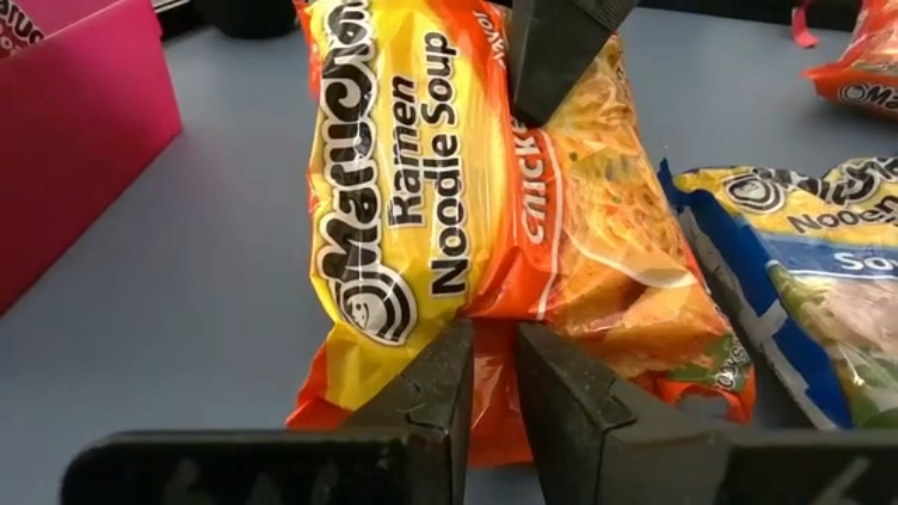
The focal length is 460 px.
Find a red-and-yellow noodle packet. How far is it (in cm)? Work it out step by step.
Location: (494, 222)
Edge pixels: (313, 227), (682, 238)
Apparent size = √((682 − 313)² + (238 − 227)²) = 369 px
True size ≈ 9.1 cm
Distance = focal length × true size ÷ apparent size = 460 × 9.1 ÷ 369 = 11.3 cm
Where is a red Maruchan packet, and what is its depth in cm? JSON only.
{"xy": [856, 82], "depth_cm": 23.6}
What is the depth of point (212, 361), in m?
0.147
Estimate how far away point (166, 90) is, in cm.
22.3
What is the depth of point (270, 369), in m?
0.145
